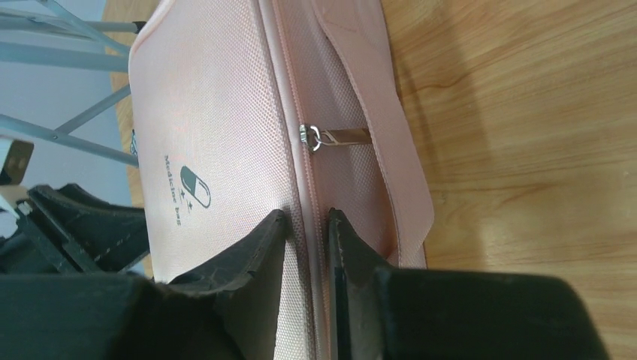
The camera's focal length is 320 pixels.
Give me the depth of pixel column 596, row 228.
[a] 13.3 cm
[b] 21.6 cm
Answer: a
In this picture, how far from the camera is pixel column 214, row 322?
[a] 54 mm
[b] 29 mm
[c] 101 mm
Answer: a
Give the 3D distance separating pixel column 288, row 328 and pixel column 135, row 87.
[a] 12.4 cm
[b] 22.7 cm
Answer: b
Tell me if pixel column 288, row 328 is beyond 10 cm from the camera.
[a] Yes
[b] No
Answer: a
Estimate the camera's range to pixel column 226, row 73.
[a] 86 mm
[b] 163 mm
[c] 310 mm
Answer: b
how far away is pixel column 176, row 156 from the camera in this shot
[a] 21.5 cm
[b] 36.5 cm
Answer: a
